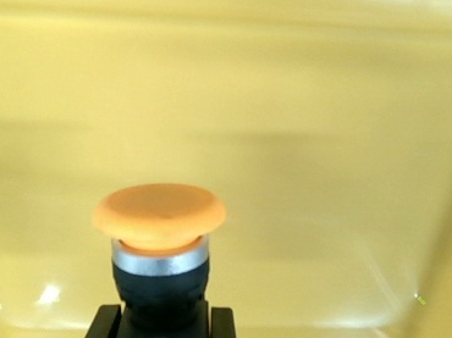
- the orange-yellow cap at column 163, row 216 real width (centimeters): 3.9
